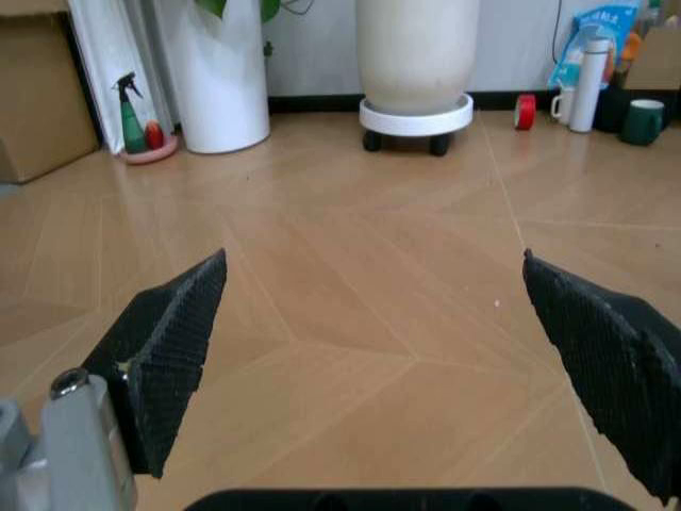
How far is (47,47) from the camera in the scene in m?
1.276

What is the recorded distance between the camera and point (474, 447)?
0.418m

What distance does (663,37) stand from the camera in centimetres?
103.9

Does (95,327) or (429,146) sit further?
(429,146)

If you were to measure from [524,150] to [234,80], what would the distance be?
3.361 feet

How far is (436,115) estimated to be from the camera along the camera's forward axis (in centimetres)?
108.3

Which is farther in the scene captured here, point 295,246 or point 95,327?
point 295,246

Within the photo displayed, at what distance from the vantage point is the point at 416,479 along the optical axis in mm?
395

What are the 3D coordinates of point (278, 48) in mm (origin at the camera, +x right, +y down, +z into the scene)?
(-282, -759, 1658)

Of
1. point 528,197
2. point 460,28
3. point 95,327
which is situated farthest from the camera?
point 460,28

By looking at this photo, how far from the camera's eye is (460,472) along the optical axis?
0.398 m

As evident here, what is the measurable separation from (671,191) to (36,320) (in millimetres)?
1448

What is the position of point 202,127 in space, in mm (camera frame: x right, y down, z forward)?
(-505, -370, 1295)

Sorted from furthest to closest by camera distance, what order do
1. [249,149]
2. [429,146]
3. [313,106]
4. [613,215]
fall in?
1. [313,106]
2. [249,149]
3. [429,146]
4. [613,215]

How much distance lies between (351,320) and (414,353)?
119 millimetres

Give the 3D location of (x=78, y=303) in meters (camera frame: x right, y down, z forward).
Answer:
(-0.519, 0.069, 0.686)

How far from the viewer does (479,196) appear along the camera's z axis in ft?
2.977

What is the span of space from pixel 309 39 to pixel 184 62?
0.622m

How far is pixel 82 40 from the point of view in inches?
50.43

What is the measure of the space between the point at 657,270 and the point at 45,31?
6.265ft

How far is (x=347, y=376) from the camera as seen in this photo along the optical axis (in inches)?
20.09

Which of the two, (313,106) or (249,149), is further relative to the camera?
(313,106)

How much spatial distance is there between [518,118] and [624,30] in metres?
0.385
